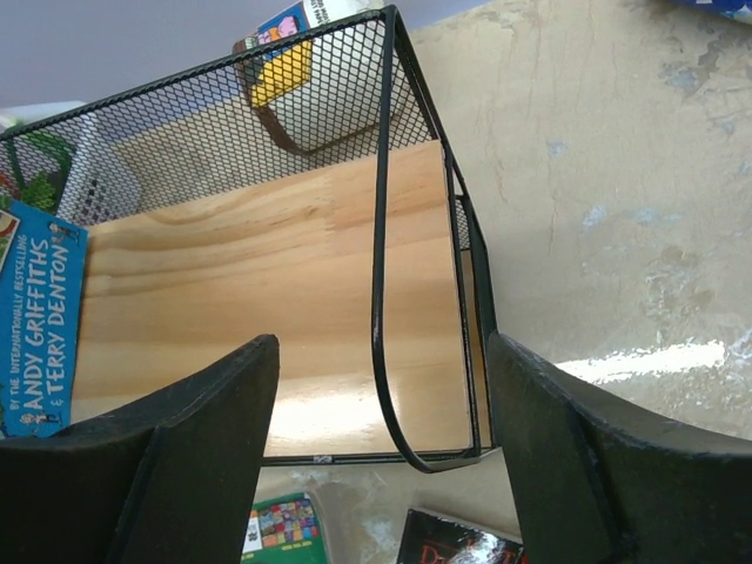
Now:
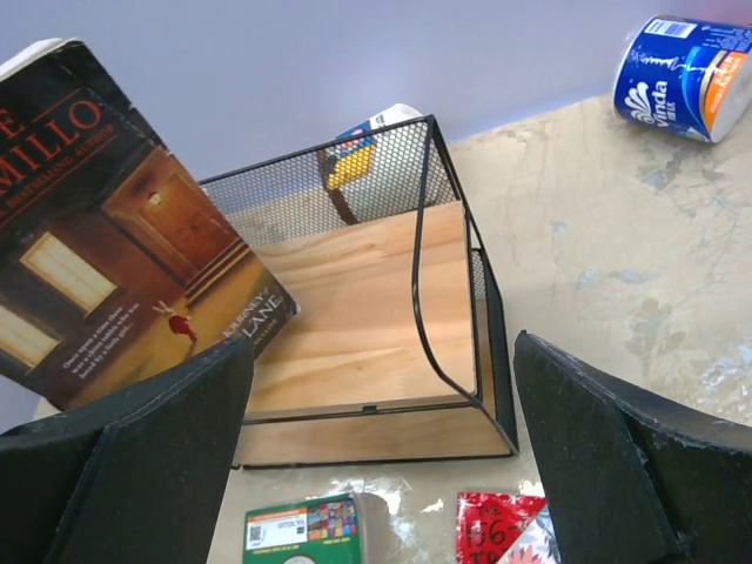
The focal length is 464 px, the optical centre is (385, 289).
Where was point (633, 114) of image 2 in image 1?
out of view
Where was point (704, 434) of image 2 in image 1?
on the gripper
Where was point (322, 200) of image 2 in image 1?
[249, 117]
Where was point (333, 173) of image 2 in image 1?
[257, 84]
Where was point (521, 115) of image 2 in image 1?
out of view
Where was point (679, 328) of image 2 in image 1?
[707, 285]
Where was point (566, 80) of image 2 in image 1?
out of view
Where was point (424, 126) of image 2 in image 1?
[381, 26]
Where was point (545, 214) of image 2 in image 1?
[540, 131]
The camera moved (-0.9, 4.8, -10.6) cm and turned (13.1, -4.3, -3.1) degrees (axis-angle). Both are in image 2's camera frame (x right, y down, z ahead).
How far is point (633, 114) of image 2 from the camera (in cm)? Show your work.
Same point in image 1: out of view, so can't triangulate
Depth: about 48.2 cm
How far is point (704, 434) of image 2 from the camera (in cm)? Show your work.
Same point in image 1: it moves with the camera, so can't triangulate
Depth: about 6.8 cm
